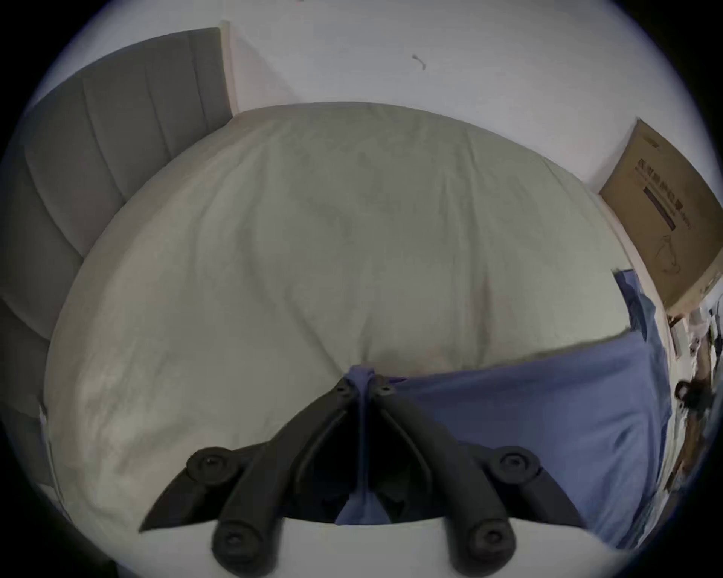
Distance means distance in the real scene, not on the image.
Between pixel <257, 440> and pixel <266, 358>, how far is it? 5.1 cm
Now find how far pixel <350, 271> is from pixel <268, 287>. 6.1 cm
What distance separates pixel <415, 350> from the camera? 12.9 cm
